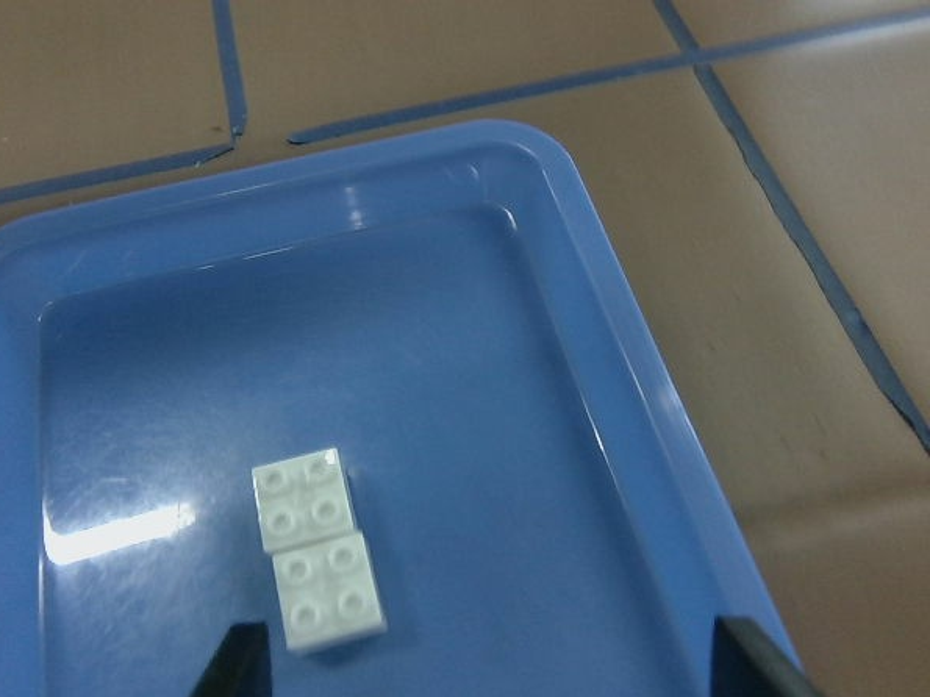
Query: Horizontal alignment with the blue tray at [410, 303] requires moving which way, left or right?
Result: left
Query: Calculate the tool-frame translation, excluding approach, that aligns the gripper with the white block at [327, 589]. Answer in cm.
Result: left by 4.9, down by 2.8
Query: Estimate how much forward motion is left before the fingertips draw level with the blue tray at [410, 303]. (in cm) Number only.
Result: 18.3
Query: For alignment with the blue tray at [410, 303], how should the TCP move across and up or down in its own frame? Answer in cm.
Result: left by 2.3, up by 7.1
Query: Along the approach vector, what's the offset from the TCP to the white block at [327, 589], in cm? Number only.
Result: 9.2
